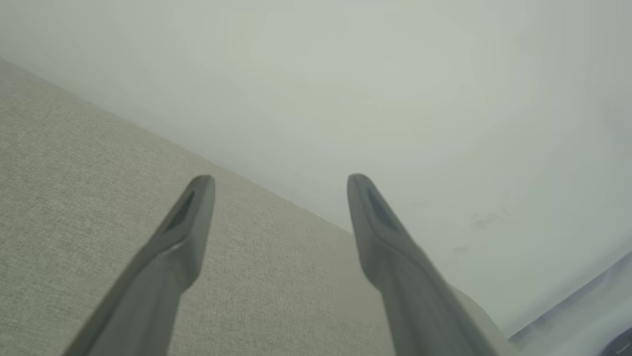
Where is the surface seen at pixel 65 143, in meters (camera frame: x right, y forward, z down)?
(-0.243, 0.305, -0.033)

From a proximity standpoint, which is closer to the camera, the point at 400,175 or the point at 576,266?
the point at 400,175

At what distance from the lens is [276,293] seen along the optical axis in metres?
0.34

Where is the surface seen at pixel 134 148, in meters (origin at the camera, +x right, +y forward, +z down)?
(-0.212, 0.376, -0.034)

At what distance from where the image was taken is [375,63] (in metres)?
0.61

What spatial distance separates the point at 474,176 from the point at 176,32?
681 millimetres

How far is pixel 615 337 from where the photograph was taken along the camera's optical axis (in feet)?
3.58

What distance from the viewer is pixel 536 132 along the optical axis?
0.75 m

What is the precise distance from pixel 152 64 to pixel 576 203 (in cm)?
103.7

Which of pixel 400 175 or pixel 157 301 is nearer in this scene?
pixel 157 301

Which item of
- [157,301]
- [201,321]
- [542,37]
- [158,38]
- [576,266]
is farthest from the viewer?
[576,266]

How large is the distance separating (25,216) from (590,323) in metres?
1.45

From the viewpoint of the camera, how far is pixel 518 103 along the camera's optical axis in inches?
27.91

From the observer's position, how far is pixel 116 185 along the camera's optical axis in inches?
12.02

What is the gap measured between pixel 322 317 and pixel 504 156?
620mm

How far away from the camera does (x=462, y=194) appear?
80.7cm

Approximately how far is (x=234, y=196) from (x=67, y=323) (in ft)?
0.80

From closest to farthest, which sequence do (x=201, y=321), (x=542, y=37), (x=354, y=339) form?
(x=201, y=321)
(x=354, y=339)
(x=542, y=37)

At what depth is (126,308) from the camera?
0.06 m

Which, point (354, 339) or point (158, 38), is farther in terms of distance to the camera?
point (158, 38)

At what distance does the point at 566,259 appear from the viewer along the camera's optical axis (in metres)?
1.00

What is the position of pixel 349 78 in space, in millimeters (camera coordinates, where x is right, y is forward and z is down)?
(59, 610, -182)

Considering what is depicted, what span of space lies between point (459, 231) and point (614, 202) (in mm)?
441
